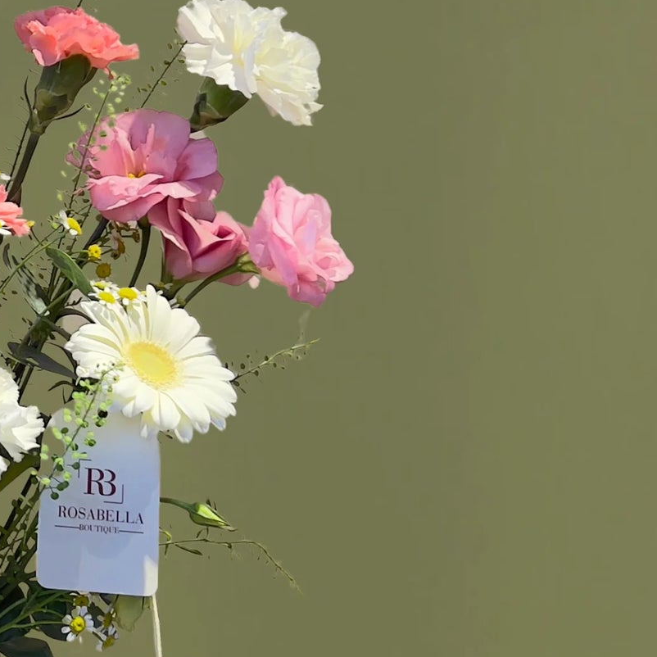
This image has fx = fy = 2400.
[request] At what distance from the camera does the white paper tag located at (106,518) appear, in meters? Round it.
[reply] about 1.16 meters
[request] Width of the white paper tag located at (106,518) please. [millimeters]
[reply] about 59 millimeters
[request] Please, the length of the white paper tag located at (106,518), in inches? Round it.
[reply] about 3 inches
